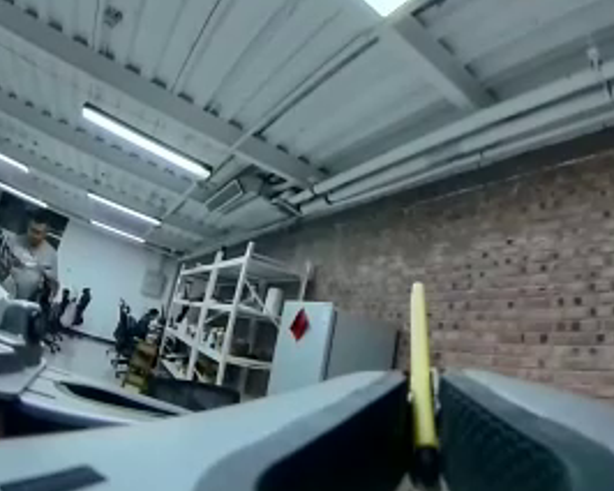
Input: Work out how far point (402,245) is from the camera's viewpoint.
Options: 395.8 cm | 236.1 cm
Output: 236.1 cm
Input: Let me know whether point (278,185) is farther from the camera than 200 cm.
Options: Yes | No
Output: Yes
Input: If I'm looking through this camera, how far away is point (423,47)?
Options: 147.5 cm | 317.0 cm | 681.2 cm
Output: 147.5 cm
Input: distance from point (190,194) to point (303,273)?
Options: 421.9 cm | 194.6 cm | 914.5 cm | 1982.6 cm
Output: 194.6 cm
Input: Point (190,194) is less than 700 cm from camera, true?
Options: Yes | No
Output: Yes
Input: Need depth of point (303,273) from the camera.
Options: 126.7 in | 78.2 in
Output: 126.7 in
